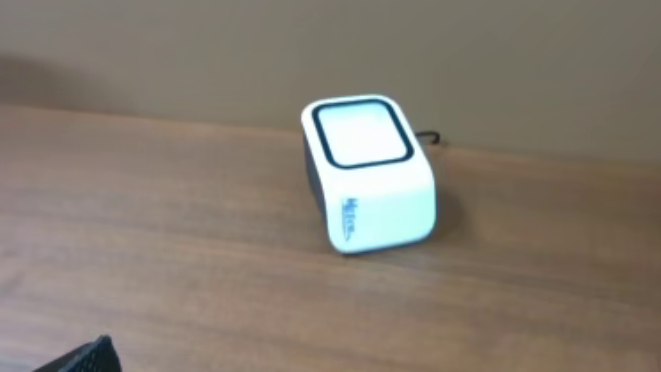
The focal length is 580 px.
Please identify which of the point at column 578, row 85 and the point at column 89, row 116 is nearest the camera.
point at column 578, row 85
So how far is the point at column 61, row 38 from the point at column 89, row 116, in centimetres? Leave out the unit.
9.9
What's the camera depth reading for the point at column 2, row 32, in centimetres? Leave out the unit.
75.6
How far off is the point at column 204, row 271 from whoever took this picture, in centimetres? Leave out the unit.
44.6
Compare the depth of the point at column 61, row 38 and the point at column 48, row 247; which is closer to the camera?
point at column 48, row 247
